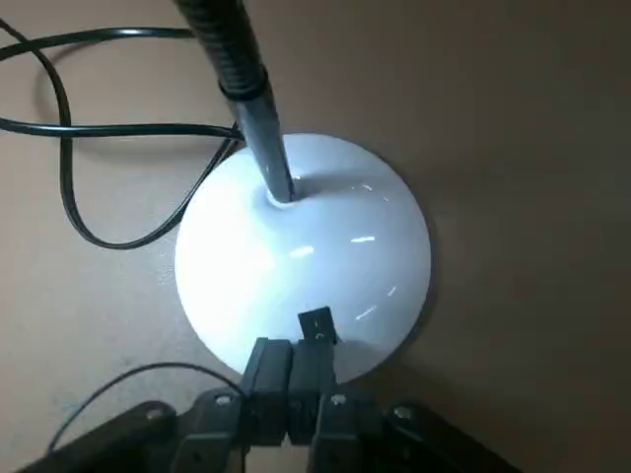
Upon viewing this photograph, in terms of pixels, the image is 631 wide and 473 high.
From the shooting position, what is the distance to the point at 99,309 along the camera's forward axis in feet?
0.702

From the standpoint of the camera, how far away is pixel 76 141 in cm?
22.5

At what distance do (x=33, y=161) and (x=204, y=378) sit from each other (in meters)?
0.164

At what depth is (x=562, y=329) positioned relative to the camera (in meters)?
0.208

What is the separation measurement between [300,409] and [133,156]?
18.2 cm

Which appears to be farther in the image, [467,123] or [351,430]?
[467,123]

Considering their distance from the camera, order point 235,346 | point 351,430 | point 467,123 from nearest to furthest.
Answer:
1. point 351,430
2. point 235,346
3. point 467,123

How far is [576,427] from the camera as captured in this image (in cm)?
20.2

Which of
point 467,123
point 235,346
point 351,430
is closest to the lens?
point 351,430

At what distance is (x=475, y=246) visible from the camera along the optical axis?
21.4cm

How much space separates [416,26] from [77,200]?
22.7cm

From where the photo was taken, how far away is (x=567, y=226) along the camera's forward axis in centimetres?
21.4

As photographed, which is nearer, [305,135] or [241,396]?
[241,396]

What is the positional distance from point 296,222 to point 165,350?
0.102 m

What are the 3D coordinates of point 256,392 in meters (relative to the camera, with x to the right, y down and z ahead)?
(-0.018, 0.044, 0.110)

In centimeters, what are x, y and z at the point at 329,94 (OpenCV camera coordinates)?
(0.7, -8.7, 22.5)

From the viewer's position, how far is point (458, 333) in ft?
0.685

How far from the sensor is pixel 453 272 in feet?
0.697

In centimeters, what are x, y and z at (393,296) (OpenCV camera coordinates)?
(4.0, 2.9, 20.1)

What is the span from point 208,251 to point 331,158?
0.084 m

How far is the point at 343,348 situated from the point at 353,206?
2.93 inches

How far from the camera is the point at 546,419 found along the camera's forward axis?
0.203 metres

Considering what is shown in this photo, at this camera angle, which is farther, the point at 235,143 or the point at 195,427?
the point at 235,143
